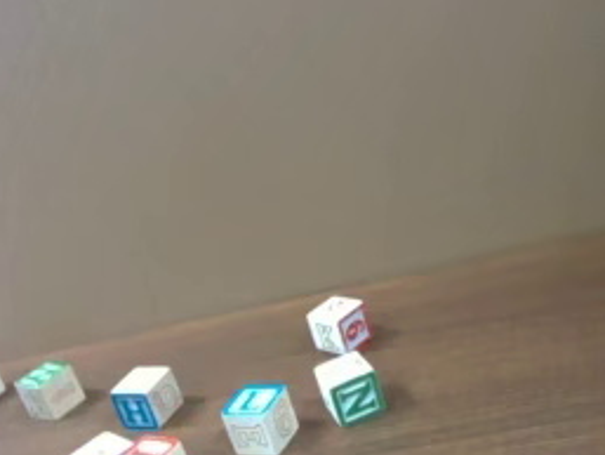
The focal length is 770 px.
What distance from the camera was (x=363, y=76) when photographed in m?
0.591

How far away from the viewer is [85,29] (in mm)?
604

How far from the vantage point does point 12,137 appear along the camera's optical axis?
2.099 feet

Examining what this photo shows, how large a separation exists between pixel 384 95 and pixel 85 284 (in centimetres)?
29.9

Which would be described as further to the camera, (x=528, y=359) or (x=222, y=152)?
(x=222, y=152)

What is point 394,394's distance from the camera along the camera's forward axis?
0.467 metres

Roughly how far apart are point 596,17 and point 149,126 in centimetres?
35.1

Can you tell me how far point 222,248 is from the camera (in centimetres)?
65.5

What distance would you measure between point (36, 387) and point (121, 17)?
0.898 ft

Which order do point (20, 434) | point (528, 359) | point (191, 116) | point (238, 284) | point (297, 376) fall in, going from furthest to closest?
point (238, 284), point (191, 116), point (20, 434), point (297, 376), point (528, 359)

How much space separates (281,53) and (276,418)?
0.283 meters

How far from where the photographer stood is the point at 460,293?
571 millimetres

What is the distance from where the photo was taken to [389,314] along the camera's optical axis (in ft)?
1.874

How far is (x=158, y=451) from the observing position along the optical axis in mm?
431

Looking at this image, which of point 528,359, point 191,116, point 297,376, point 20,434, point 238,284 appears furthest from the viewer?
point 238,284

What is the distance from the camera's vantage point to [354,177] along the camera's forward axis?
62.0cm

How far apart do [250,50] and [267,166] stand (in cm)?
8.9

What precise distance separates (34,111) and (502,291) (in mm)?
383

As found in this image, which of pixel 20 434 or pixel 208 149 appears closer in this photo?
pixel 20 434

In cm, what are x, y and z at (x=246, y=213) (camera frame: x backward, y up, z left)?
(-64.1, 1.1, 4.3)

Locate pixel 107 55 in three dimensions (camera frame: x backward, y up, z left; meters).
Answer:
(-0.609, 0.127, 0.142)

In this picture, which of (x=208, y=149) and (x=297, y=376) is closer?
(x=297, y=376)

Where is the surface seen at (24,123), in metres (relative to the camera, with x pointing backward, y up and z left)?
(-0.635, 0.078, 0.210)
